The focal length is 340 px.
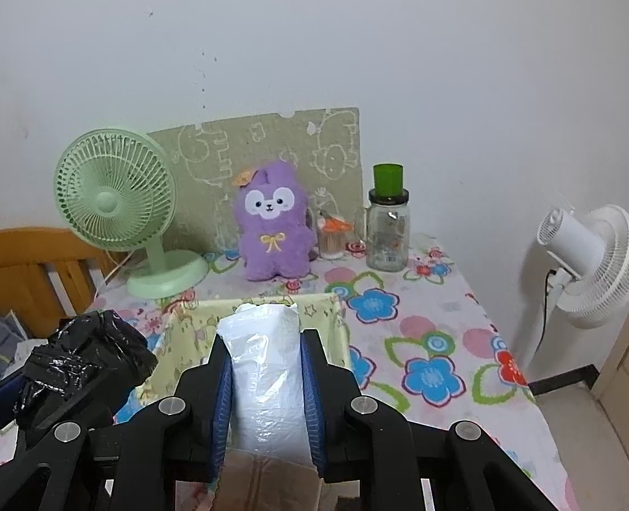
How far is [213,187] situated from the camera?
2.241 feet

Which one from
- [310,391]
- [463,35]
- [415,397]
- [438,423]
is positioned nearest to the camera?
[310,391]

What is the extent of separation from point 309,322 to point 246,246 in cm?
25.8

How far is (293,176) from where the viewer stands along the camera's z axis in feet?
2.123

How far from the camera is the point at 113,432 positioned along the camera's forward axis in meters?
0.064

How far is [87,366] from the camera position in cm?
11.7

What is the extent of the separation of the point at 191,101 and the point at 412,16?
0.476 m

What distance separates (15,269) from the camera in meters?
0.714

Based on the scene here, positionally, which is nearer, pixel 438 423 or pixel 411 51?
pixel 438 423

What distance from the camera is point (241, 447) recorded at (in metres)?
0.088

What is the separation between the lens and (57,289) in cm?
77.4

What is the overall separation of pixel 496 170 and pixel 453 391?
0.528 m

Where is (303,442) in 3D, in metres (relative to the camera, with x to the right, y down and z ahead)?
(-0.002, 0.056, 0.093)

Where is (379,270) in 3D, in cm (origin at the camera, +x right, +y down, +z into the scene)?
(11.9, 2.7, 62.0)

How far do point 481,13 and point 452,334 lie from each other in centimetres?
63.2

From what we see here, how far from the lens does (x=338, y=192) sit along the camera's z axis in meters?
0.699

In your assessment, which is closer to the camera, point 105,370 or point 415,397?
point 105,370

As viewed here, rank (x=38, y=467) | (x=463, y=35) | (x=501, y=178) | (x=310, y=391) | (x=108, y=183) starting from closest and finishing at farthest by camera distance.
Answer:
(x=38, y=467)
(x=310, y=391)
(x=108, y=183)
(x=463, y=35)
(x=501, y=178)

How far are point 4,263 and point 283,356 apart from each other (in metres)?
1.075

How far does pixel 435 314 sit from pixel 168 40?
2.267 ft

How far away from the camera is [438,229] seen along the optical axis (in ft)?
2.423

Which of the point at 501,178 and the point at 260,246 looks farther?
the point at 501,178

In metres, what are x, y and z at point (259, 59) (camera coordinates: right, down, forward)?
(-0.094, -0.373, 0.570)
